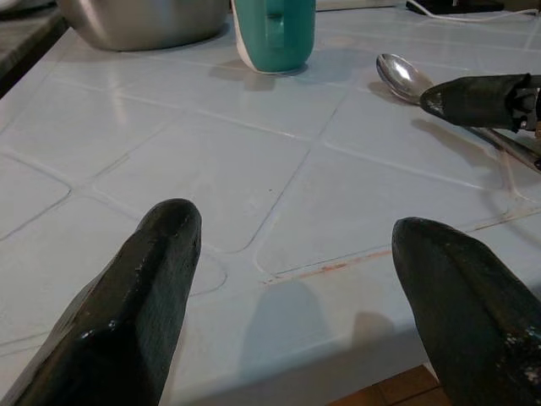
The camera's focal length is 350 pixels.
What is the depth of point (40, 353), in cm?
5.8
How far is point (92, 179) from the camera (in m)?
0.199
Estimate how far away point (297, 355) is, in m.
0.112
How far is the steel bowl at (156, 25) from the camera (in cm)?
45.7
